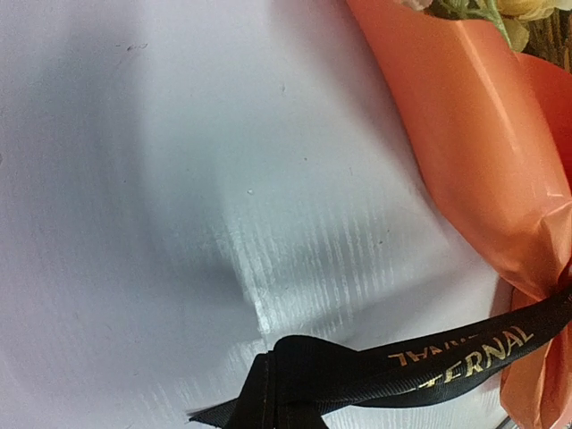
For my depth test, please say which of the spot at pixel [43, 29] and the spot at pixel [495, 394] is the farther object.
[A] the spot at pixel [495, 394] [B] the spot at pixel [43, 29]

A

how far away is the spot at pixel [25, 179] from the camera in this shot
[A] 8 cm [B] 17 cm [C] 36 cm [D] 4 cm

A

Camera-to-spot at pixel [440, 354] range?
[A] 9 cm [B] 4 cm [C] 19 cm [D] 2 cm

A

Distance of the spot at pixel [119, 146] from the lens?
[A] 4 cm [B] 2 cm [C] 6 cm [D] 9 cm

D

